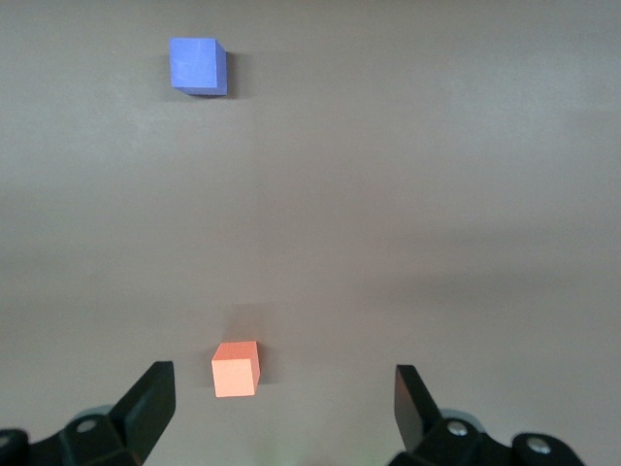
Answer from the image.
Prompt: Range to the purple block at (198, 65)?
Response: Approximately 0.481 m.

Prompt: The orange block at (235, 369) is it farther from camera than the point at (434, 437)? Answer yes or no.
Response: Yes.

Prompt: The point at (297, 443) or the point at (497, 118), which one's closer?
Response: The point at (497, 118).

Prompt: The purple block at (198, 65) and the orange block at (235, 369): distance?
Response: Approximately 0.436 m.

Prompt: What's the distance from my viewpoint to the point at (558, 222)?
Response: Approximately 0.589 m.

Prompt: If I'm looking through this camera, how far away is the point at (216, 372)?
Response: Approximately 0.574 m.

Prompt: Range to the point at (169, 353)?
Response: Approximately 0.629 m.

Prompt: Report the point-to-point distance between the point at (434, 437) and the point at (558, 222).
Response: Approximately 0.607 m.

